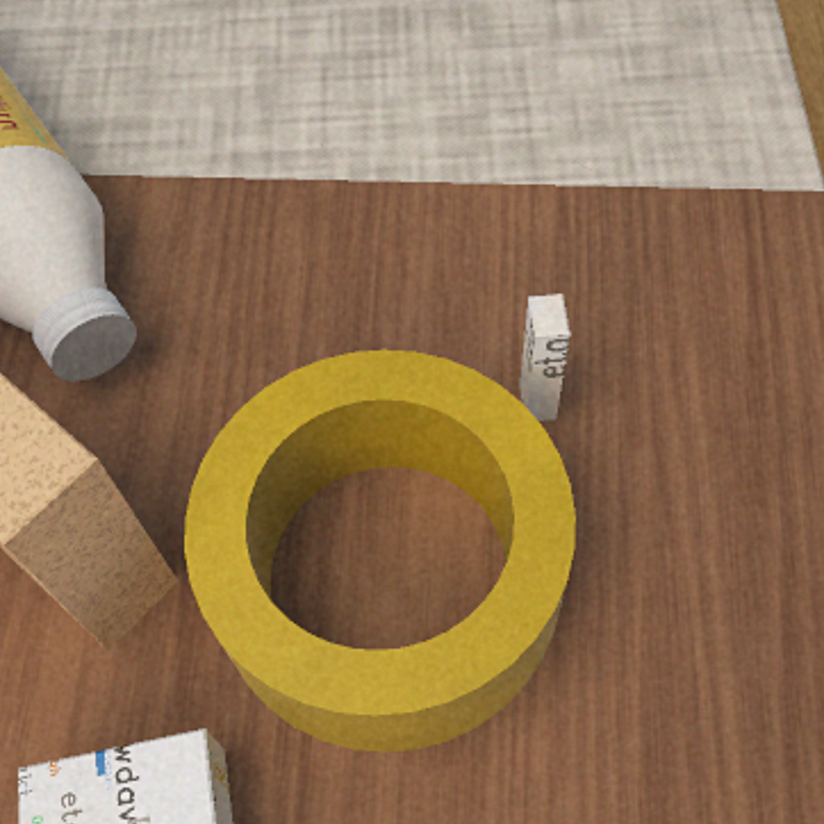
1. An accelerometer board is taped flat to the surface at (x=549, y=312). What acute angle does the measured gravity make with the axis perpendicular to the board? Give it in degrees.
0
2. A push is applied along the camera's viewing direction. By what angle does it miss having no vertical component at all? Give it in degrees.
62
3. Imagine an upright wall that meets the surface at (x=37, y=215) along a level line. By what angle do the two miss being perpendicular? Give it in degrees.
32
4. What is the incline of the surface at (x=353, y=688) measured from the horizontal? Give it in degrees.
0
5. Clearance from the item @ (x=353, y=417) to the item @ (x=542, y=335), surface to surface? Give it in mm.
16
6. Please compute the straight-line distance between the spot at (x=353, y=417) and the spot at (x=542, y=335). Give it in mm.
62
